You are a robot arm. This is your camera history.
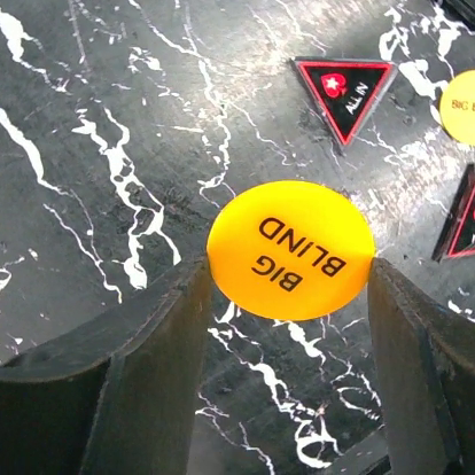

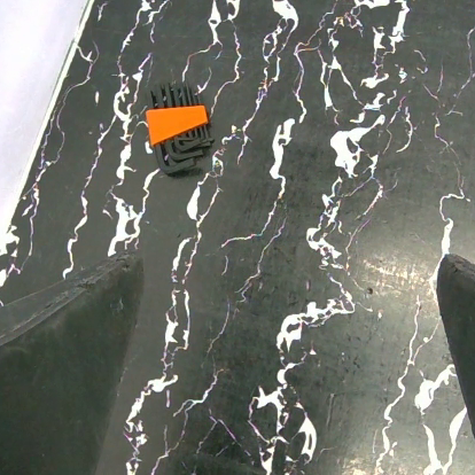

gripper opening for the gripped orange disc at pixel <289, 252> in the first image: 4.9cm
